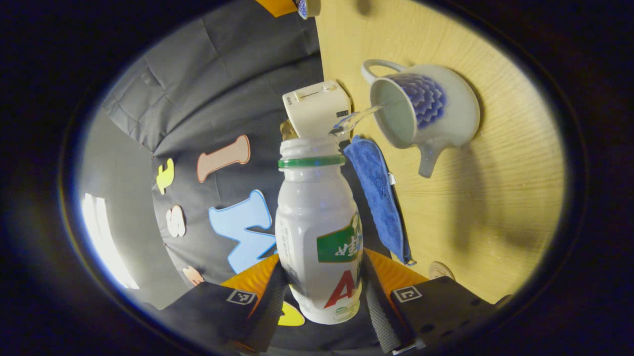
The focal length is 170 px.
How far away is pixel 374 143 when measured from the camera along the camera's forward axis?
35.4cm

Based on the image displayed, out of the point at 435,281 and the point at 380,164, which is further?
the point at 380,164

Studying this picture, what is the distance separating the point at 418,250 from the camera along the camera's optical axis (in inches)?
10.99

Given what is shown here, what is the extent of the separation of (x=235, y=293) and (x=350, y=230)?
83 millimetres

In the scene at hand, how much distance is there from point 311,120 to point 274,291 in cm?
42.3

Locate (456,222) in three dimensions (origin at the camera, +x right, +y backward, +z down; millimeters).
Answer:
(180, -145, 65)

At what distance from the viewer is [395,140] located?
0.376ft

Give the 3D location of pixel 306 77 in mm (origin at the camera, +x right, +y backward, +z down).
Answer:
(-43, -534, -458)

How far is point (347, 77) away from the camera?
32.2 cm

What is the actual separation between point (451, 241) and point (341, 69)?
47.1 cm

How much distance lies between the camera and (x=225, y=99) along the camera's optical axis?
1.953ft

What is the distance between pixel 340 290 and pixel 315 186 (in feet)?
0.30

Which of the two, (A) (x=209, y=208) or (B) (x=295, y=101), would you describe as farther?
(A) (x=209, y=208)

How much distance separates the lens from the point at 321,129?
0.45 meters

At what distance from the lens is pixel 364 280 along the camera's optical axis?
0.308 ft

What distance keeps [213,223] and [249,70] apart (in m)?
0.77

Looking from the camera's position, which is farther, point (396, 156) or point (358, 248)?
point (396, 156)

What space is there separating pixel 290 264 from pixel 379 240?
51.3cm

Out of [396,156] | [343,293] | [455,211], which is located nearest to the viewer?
[343,293]

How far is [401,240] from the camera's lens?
0.32 meters

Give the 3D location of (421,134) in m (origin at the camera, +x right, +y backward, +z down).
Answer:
(0.066, -0.085, -0.032)

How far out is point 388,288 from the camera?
0.07 m

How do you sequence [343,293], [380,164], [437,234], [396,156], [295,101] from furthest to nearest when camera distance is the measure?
[295,101], [380,164], [396,156], [437,234], [343,293]
